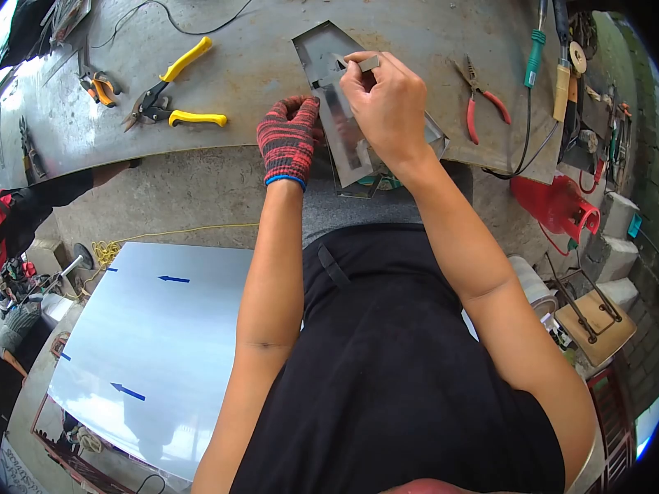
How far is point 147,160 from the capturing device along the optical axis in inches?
42.99

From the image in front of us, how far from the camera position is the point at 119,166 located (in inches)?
37.32

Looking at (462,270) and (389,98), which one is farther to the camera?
(462,270)

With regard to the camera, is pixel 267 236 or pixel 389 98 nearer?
pixel 389 98

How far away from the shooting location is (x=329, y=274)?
1.500ft

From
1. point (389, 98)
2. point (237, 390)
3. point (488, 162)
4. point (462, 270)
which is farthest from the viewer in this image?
point (488, 162)

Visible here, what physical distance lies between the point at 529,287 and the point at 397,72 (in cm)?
177.4

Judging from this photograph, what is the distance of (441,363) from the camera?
0.21m

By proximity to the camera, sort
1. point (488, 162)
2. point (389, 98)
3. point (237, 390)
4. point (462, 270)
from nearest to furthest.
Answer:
point (389, 98), point (237, 390), point (462, 270), point (488, 162)

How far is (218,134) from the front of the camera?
1.207 ft

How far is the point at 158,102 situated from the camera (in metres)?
0.32

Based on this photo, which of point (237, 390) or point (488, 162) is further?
point (488, 162)

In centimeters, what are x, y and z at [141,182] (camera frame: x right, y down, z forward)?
(-111.0, -38.3, 116.1)

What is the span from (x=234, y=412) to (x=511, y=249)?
1.84 meters

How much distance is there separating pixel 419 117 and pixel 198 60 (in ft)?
1.17

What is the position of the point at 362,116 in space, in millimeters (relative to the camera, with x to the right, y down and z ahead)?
(36, -135, 237)

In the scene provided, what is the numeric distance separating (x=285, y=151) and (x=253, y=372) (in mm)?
270

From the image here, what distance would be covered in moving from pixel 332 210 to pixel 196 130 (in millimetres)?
304

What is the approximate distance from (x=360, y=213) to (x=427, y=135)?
205 mm

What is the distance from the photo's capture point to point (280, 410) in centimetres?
20.6

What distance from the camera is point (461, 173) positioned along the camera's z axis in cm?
49.0

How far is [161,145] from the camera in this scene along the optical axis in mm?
367

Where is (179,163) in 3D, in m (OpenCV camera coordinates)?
(-0.779, -0.442, 1.109)
